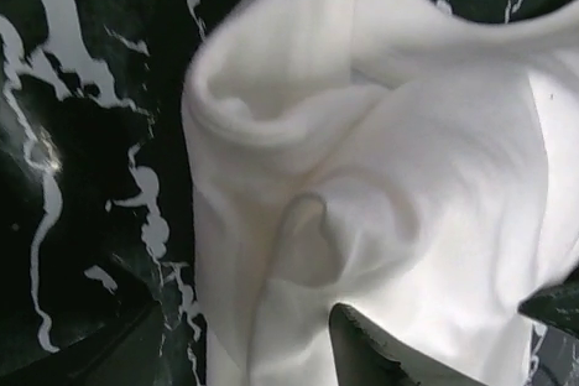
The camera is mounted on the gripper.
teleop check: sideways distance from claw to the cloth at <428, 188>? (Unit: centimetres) Right 5.3 centimetres.
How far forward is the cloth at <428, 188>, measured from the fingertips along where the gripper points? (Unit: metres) About 0.022 metres.
